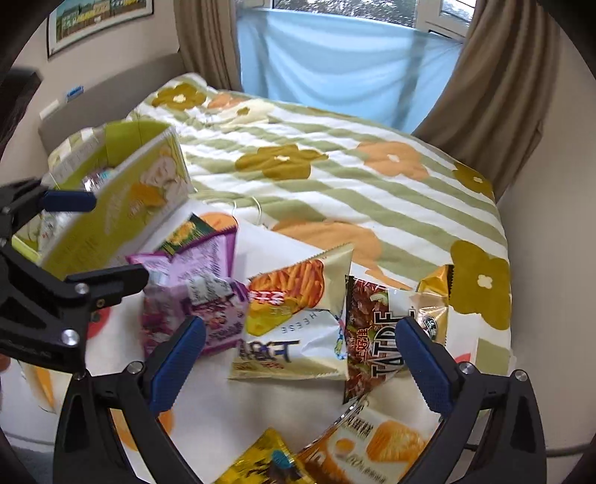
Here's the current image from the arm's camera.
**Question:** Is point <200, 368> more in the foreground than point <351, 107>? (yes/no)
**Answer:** yes

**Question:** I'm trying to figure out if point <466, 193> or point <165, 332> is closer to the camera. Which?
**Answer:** point <165, 332>

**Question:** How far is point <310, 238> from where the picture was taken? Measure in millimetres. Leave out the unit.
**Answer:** 524

